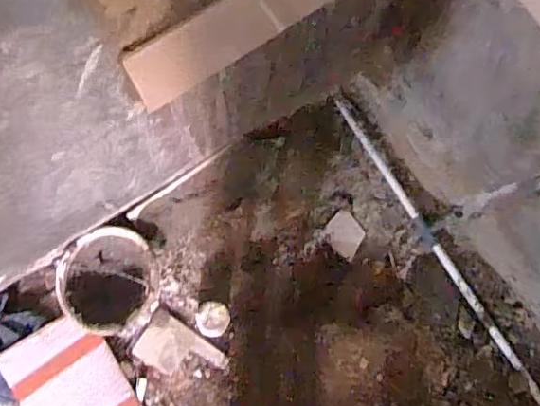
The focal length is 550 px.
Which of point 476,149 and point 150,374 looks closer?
point 476,149

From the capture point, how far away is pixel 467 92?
1.23m

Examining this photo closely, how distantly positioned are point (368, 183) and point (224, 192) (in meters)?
0.53

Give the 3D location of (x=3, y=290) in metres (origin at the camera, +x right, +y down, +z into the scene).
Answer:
(-0.701, 0.231, 1.418)

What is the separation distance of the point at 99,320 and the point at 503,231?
117.6 cm

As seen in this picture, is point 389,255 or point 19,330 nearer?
point 19,330

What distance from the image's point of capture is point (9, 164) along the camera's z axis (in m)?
0.75

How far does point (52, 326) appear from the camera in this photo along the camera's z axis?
4.783 ft

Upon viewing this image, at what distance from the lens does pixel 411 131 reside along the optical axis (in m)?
1.70

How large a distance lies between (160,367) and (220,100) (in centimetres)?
85.9

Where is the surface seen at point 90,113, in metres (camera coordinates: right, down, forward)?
(-0.252, -0.125, 0.752)

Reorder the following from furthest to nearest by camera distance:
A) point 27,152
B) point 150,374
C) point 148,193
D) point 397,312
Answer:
point 397,312, point 150,374, point 148,193, point 27,152

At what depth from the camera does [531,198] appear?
1270 millimetres

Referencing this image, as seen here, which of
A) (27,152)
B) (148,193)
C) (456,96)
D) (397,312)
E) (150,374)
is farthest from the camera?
(397,312)

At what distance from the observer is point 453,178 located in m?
1.70

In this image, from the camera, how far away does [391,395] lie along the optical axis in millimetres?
1695

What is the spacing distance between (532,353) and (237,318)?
0.90 metres

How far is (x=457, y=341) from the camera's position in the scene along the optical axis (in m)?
1.74

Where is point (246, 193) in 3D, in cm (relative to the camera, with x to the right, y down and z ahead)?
(-6.9, -3.0, 161.3)

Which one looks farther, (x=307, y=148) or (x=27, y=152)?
(x=307, y=148)

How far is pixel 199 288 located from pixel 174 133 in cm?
68.7

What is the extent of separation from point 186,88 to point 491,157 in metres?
0.78

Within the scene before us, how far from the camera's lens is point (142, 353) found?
156.0 centimetres
